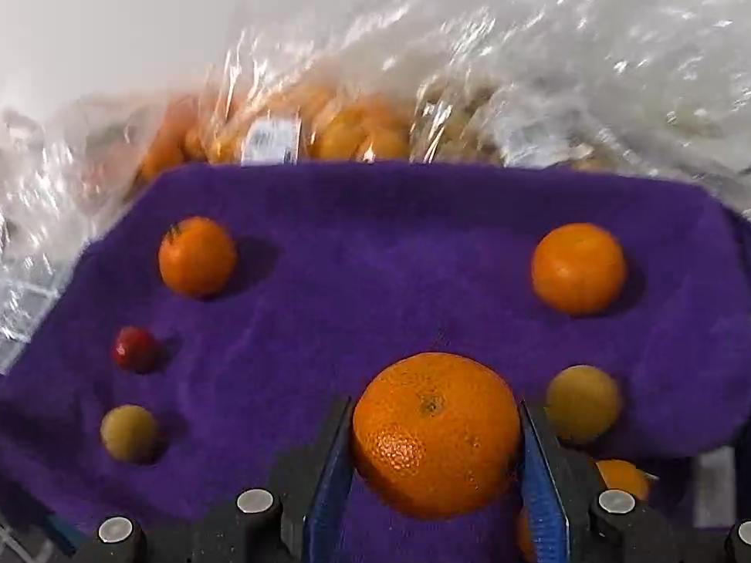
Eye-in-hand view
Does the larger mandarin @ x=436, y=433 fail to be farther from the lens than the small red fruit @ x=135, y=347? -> yes
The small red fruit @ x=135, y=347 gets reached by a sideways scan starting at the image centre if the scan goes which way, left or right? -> left
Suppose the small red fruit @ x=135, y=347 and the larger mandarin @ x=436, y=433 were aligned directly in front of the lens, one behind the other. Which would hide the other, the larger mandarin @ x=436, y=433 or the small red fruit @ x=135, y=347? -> the larger mandarin
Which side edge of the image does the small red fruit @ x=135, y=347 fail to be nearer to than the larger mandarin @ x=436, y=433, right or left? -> right
